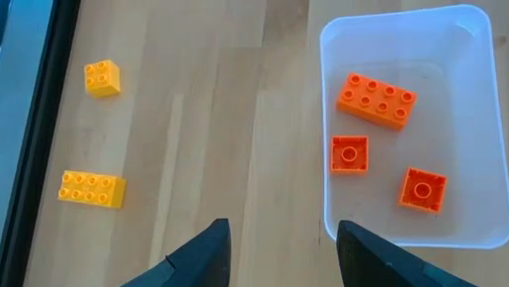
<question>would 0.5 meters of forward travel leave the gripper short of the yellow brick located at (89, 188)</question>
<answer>no</answer>
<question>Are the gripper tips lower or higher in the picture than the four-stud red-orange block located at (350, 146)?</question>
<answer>lower</answer>
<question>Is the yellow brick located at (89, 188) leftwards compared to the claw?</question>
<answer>yes</answer>
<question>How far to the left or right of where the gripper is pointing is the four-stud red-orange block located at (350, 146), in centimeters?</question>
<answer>right by 8 centimeters</answer>
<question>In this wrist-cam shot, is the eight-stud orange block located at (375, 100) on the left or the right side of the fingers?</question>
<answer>right</answer>
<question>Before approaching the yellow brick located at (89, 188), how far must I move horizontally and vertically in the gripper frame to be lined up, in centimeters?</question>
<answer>left by 19 centimeters and down by 7 centimeters</answer>
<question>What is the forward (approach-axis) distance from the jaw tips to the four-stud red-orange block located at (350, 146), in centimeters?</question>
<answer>about 19 centimeters</answer>
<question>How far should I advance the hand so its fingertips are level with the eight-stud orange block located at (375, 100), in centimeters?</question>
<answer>about 21 centimeters</answer>
